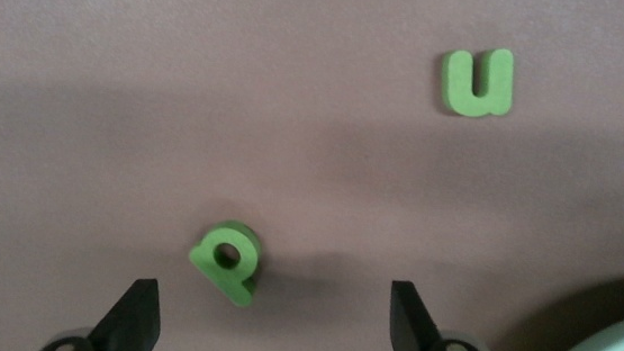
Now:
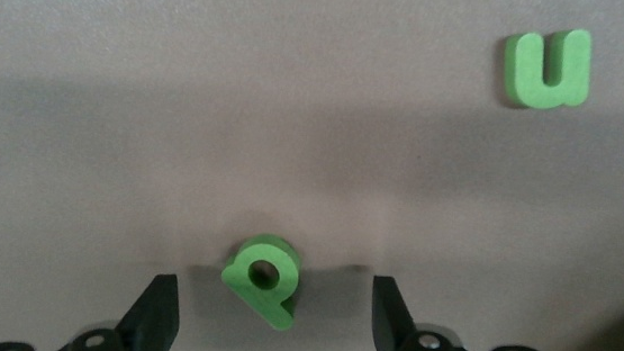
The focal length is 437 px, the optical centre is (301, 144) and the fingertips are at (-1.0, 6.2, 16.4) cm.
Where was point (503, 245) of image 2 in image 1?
[441, 238]
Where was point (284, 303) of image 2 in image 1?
[245, 282]
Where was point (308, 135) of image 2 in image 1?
[270, 134]
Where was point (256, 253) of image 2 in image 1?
[221, 237]
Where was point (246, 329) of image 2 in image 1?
[208, 303]
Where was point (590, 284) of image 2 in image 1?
[518, 274]
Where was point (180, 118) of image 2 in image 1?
[158, 115]
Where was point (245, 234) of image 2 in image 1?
[212, 219]
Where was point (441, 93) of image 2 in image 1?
[386, 100]
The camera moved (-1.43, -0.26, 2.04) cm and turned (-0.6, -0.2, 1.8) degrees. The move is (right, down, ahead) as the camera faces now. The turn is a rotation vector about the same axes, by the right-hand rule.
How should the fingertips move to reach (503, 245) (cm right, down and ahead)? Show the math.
Same point in image 1: (441, 238)
Lens distortion: small
With the camera's turn undone = (441, 238) rotated by (0.6, 0.2, -1.8) degrees = (445, 229)
Disparity in x = 445 - 503 = -58 px
Pixels from centre = 445 - 301 = 144 px
Depth = (focal length · move right - pixels from centre · move ahead) / disparity = (437 · (-1.43) - 144 · 2.04) / (-58) = (-624.91 - 293.76) / (-58) = -918.67 / (-58) = 15.8 cm
Right of the camera = (x - centre x) · depth / focal length = (503 - 301) · 15.8 / 437 = 7.3 cm
Down from the camera = (y - centre y) · depth / focal length = (245 - 144) · 15.8 / 437 = 3.7 cm
Offset = (right, down, depth) - fingertips = (7.3, 3.7, 15.8) - (-1.0, 6.2, 16.4) = (8.3, -2.5, -0.6) cm
Between the fingers? no
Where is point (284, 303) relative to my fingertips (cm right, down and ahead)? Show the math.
Same point in image 1: (245, 282)
Lens distortion: small
With the camera's turn undone = (245, 282) rotated by (0.6, 0.2, -1.8) degrees = (251, 279)
Disparity in x = 251 - 284 = -33 px
Pixels from centre = 251 - 301 = -50 px
Depth = (focal length · move right - pixels from centre · move ahead) / disparity = (437 · (-1.43) - (-50) · 2.04) / (-33) = (-624.91 - (-102)) / (-33) = -522.91 / (-33) = 15.8 cm
Right of the camera = (x - centre x) · depth / focal length = (284 - 301) · 15.8 / 437 = -0.6 cm
Down from the camera = (y - centre y) · depth / focal length = (303 - 144) · 15.8 / 437 = 5.7 cm
Offset = (right, down, depth) - fingertips = (-0.6, 5.7, 15.8) - (-1.0, 6.2, 16.4) = (0.4, -0.5, -0.6) cm
Between the fingers? yes
